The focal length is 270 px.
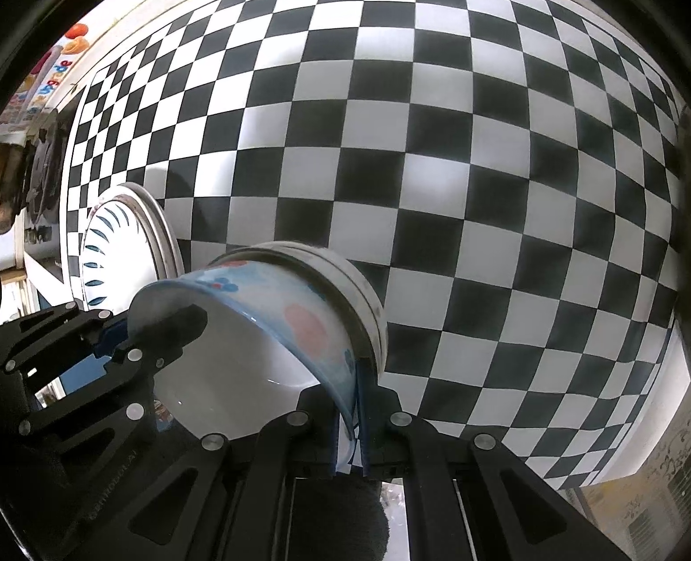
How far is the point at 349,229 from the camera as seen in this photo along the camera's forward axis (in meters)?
0.189

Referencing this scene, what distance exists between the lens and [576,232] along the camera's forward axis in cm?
14.6

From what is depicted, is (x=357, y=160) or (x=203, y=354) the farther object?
(x=357, y=160)

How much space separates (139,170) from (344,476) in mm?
410

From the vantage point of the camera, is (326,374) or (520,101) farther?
(520,101)

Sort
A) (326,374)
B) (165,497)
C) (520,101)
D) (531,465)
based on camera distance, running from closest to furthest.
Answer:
1. (165,497)
2. (326,374)
3. (520,101)
4. (531,465)

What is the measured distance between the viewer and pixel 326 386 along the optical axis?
0.083 metres

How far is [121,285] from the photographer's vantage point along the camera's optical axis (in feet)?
0.791

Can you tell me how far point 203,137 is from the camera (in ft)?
0.663

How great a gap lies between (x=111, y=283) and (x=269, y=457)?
12.76 inches

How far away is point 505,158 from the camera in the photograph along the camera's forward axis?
6.00 inches

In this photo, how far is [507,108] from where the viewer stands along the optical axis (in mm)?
143

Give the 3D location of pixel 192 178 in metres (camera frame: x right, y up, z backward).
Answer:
(-0.140, 0.096, -0.212)

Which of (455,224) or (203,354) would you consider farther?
(455,224)

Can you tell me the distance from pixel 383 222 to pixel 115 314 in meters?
0.324

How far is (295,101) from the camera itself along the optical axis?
178 mm

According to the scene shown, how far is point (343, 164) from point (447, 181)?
0.239ft

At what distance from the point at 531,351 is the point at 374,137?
0.197 m

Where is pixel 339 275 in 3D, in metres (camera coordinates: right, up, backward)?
(-0.003, 0.002, -0.129)

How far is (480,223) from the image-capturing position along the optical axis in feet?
0.545

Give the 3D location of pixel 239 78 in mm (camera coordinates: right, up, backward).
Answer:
(-95, 184, -183)

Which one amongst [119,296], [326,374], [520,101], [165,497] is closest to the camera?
[165,497]

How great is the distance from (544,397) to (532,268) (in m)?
0.115
